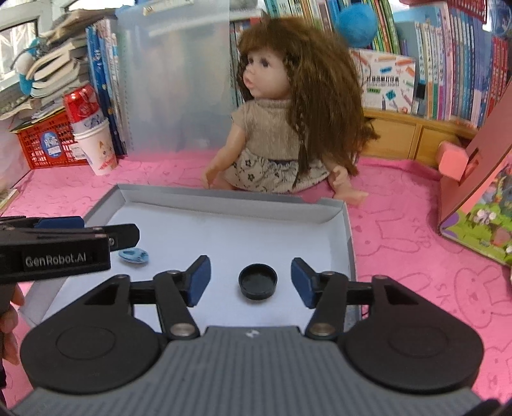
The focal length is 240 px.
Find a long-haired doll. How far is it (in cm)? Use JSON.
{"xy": [282, 128], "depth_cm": 28.5}
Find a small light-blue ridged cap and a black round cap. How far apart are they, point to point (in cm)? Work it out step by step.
Small light-blue ridged cap: pixel (134, 256), depth ≈ 22.3 cm
Black round cap: pixel (258, 281), depth ≈ 20.7 cm
Gap in the image plane ≈ 12.8 cm
Depth gap = 22.3 - 20.7 = 1.6 cm
Total distance = √(gap in the image plane² + depth gap²) = √(12.8² + 1.6²) = 12.9 cm
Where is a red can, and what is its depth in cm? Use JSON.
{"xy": [82, 105], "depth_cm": 30.9}
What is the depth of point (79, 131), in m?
0.333
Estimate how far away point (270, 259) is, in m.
0.230
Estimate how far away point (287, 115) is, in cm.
27.3
